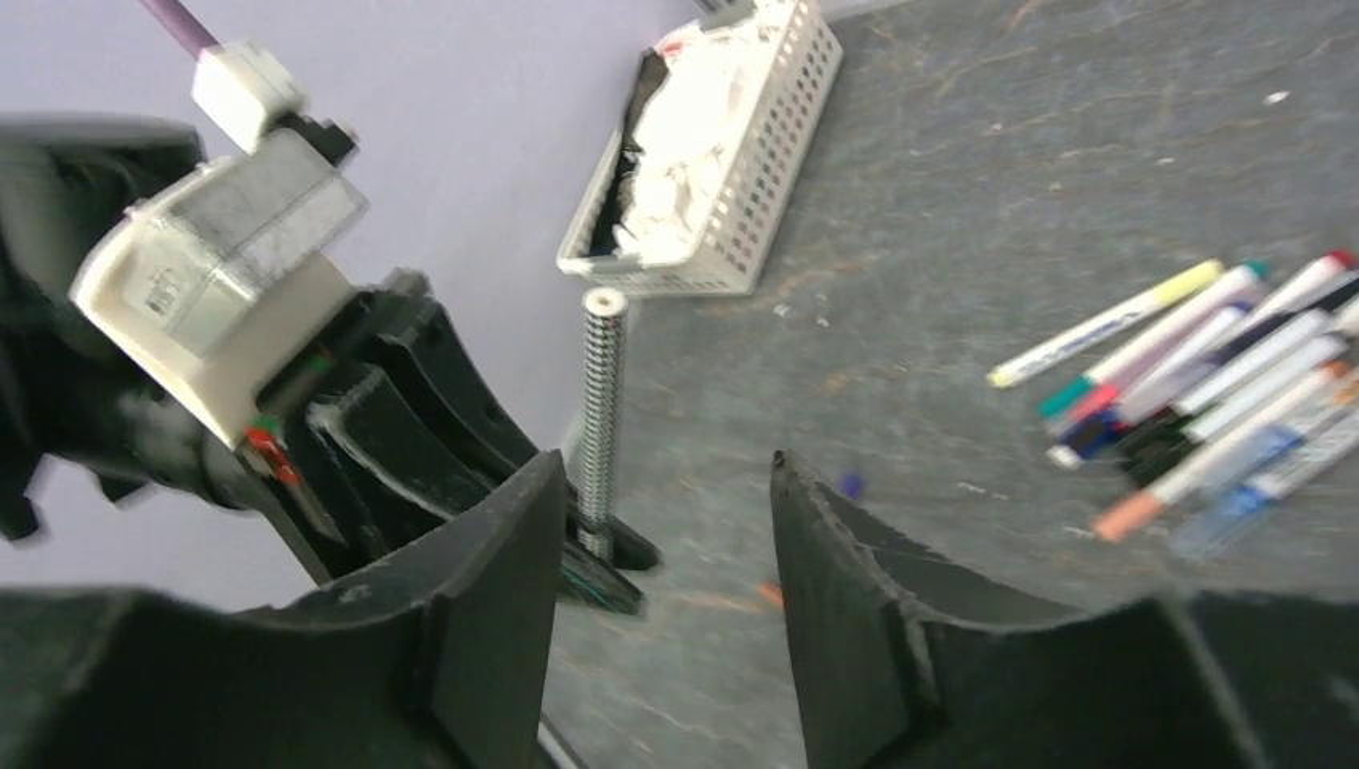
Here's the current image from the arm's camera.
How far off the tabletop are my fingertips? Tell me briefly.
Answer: The drop is 28.8 cm.
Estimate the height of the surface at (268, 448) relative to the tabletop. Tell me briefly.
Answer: It's 34.0 cm up.
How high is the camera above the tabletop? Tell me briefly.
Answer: The camera is at 38.7 cm.
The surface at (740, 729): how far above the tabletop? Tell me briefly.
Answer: Its height is 0.0 cm.
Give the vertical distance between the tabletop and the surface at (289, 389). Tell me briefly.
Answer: It's 34.1 cm up.
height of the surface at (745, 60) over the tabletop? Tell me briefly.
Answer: It's 8.5 cm up.
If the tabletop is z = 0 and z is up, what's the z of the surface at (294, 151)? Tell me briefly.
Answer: Its height is 36.9 cm.
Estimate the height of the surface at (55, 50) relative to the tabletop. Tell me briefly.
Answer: Its height is 46.9 cm.
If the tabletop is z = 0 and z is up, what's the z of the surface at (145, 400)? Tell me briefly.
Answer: Its height is 36.2 cm.
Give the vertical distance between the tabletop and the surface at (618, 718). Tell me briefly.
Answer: It's 0.0 cm up.
